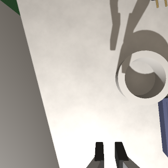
1. Before grasping the roll of tape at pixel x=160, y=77, should you move the gripper right? Return a boolean.
True
2. Tool tip moves 20 centimetres along its heading. Still short of the roll of tape afterwards? Return a boolean.
False
3. In the tool frame, what's the up-or-down component of the offset to the roll of tape from the tool axis? No need to be exact. Use a full sentence.
In the gripper frame, the vertical correction needed to align with the roll of tape is 9 centimetres up.
